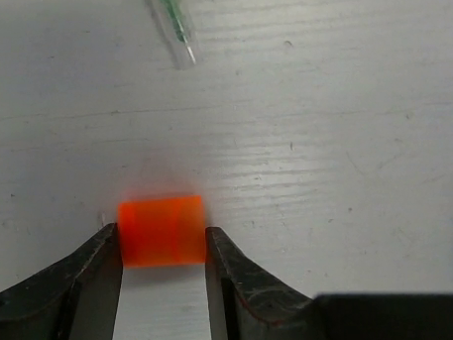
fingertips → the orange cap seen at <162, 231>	0.4 inches.
